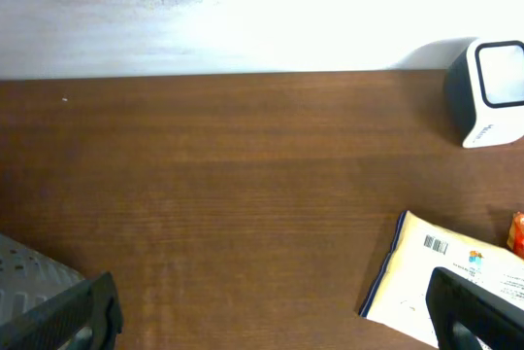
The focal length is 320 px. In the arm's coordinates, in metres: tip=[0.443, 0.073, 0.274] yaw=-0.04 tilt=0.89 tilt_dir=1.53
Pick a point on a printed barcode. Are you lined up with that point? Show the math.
Printed barcode: pixel (434, 243)
Going straight down, the gripper lands at: (270, 313)
Error right in the image ≈ 0.191 m
Error up in the image ≈ 0.076 m
Image right, in the arm's axes = (cos(yaw), sin(yaw)) = (cos(-0.04), sin(-0.04)) = (0.999, -0.040)
Image up, in the arm's axes = (-sin(yaw), cos(yaw)) = (0.040, 0.999)
Move = error right × image right + error up × image up = 0.191 × (0.999, -0.040) + 0.076 × (0.040, 0.999) = (0.194, 0.068) m
Target = tip + move = (0.443, 0.073) + (0.194, 0.068) = (0.637, 0.141) m
Distance to move = √(0.194² + 0.068²) = 0.206 m
Lined up (within 0.02 m)? 0.206 ≥ 0.02, so no
